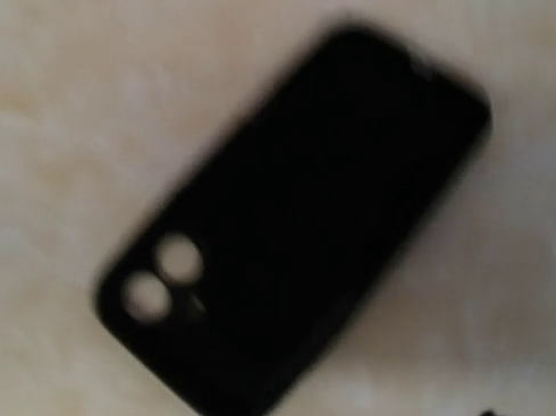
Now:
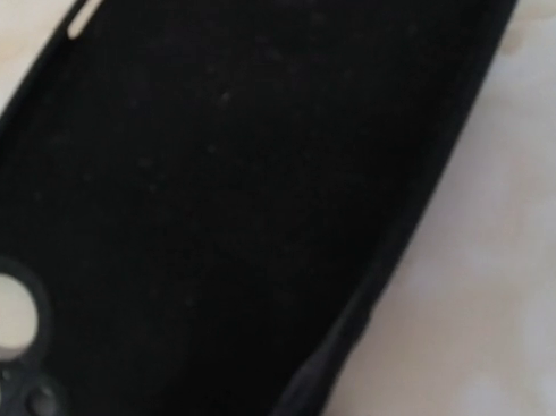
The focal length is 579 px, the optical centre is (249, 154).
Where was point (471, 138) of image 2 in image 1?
[446, 208]
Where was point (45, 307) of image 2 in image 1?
[205, 258]
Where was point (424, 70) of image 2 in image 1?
[424, 168]
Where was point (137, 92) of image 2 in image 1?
[273, 156]
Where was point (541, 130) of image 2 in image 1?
[487, 210]
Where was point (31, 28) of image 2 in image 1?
[216, 111]
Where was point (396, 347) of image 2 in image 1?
[387, 310]
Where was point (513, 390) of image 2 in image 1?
[449, 347]
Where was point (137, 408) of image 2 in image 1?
[246, 316]
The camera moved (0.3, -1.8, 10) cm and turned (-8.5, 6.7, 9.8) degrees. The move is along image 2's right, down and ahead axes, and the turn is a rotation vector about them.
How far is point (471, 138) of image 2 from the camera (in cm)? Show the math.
Match in image 1: (446, 208)
Lens distortion: too large to triangulate
Depth by eye ≈ 11.1 cm
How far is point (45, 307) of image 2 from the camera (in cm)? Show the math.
Match in image 1: (205, 258)
Lens distortion: too large to triangulate
Depth by eye ≈ 10.4 cm
